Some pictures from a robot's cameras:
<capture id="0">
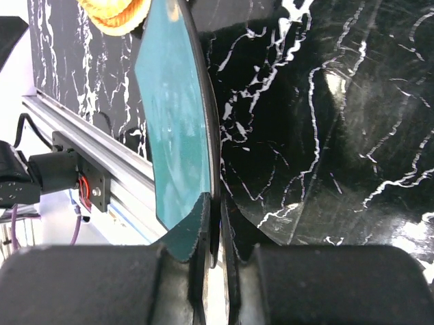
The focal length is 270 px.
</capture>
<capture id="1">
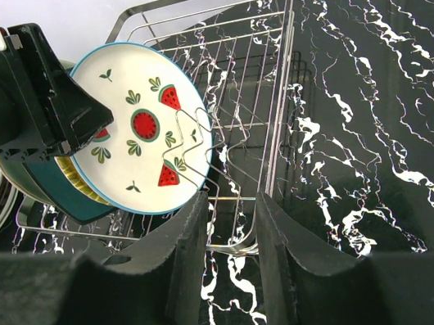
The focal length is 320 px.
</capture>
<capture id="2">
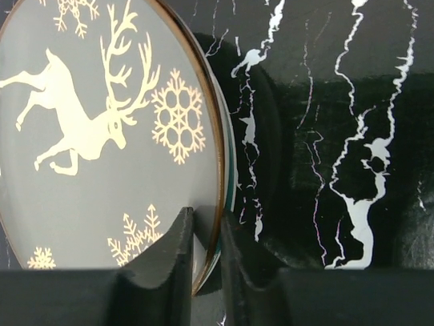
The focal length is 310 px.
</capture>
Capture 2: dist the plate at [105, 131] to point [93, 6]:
6.6 cm.
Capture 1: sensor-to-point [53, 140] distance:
25.5 cm.
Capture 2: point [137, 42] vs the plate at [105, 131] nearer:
Point [137, 42].
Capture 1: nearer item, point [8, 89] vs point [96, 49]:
Point [8, 89].
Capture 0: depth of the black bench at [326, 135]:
17.4 cm.
